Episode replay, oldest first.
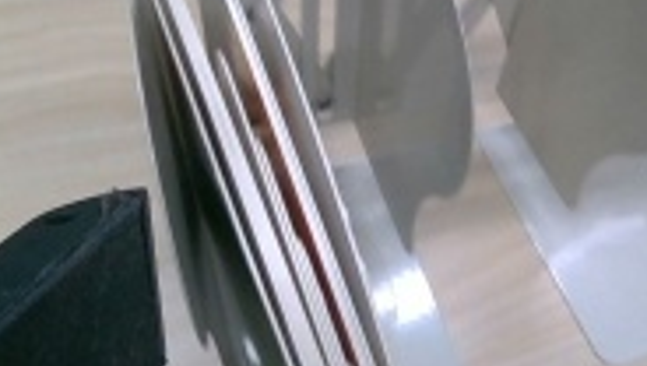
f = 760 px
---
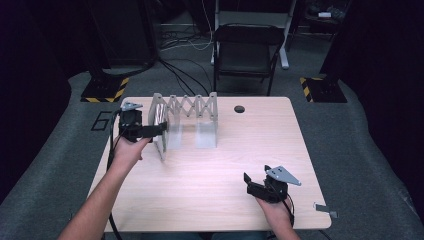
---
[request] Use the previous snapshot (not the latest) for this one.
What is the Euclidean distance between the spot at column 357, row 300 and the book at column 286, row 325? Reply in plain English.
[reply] The estimated distance from the book at column 286, row 325 to the spot at column 357, row 300 is 1.7 centimetres.
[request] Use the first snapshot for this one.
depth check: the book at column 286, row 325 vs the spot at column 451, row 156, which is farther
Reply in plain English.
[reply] From the camera's viewpoint, the farther of the book at column 286, row 325 and the spot at column 451, row 156 is the spot at column 451, row 156.
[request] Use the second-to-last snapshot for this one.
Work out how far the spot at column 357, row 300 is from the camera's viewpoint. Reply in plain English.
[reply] From where the picture was taken, the spot at column 357, row 300 is about 17.8 centimetres away.
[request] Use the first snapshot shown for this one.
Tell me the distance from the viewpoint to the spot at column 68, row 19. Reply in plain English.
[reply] In camera coordinates, the spot at column 68, row 19 has a depth of 41.8 centimetres.
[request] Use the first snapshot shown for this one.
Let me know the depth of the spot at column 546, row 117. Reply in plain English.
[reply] The estimated depth of the spot at column 546, row 117 from the camera is 32.8 centimetres.
